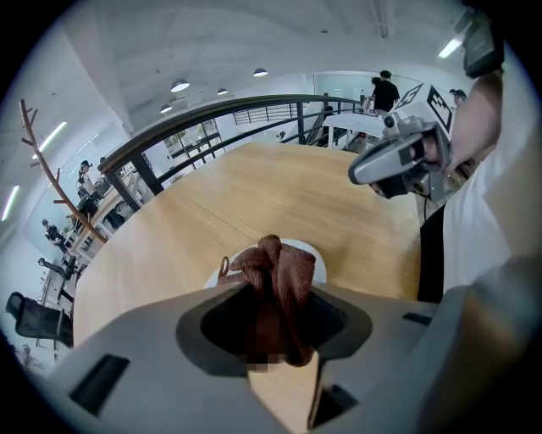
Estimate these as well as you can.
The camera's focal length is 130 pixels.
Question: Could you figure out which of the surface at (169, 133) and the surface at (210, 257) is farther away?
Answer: surface at (169, 133)

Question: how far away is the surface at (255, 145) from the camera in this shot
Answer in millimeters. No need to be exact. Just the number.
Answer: 621

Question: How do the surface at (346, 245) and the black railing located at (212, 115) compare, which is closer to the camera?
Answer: surface at (346, 245)

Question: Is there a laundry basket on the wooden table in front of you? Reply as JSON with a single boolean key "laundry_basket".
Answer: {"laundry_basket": false}

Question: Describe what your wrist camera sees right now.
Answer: Gripper jaws hold a brown cloth above a white plate on a light wooden table, with a person holding a grey device on the right and a dark railing, desks and people in a bright white room behind.

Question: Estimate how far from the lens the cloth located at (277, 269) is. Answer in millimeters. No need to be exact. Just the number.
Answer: 94

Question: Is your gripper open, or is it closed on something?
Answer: Closed on something

